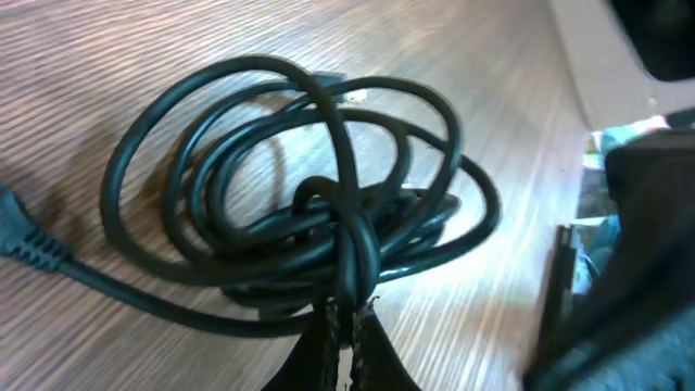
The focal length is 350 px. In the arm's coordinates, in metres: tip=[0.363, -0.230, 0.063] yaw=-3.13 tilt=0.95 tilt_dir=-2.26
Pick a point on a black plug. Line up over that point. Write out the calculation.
Black plug: at (29, 246)
Spot straight below the gripper: (283, 311)
Offset right in the picture ≈ -0.068 m
Offset up in the picture ≈ 0.020 m
Picture right, in the arm's axes = (cos(yaw), sin(yaw)) = (cos(-3.13), sin(-3.13)) = (-1.000, -0.012)
Picture up, in the arm's axes = (-sin(yaw), cos(yaw)) = (0.012, -1.000)
Move = offset right × picture right + offset up × picture up = -0.068 × (-1.000, -0.012) + 0.020 × (0.012, -1.000) = (0.068, -0.019) m
New position = tip + move = (0.363, -0.230) + (0.068, -0.019) = (0.431, -0.249) m
Length of the move = √(0.068² + (-0.019)²) = 0.071 m
Lined up to begin with (within 0.02 m)? 0.071 ≥ 0.02, so no
